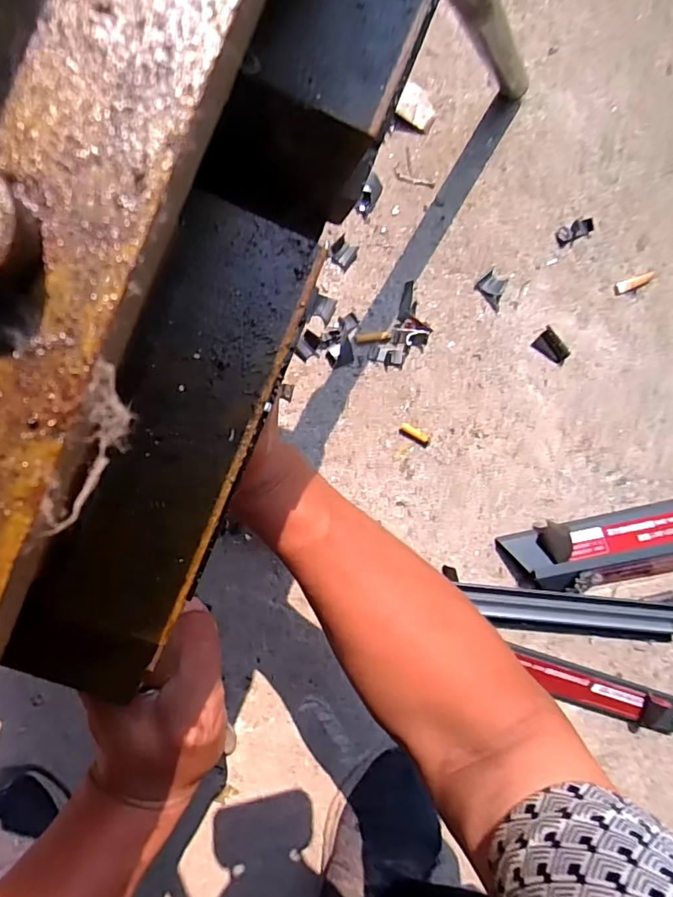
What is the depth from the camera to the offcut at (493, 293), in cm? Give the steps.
Edges: (474, 283), (498, 310)
True span parallel to the image plane ≈ 3.6 cm
Span in the image = √((498 - 474)² + (310 - 283)²) = 36 px
Focal length ≈ 520 px
Distance from the camera = focal length · true span / span in the image = 520 · 3.6 / 36 = 52.0 cm
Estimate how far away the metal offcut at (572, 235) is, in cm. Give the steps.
Edges: (556, 243), (594, 221)
True span parallel to the image plane ≈ 4.4 cm
Span in the image = √((594 - 556)² + (243 - 221)²) = 44 px
Distance from the camera = focal length · true span / span in the image = 520 · 4.4 / 44 = 52.0 cm
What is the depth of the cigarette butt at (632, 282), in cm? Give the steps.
Edges: (613, 292), (655, 276)
True span parallel to the image plane ≈ 4.6 cm
Span in the image = √((655 - 613)² + (292 - 276)²) = 45 px
Distance from the camera = focal length · true span / span in the image = 520 · 4.6 / 45 = 53.2 cm
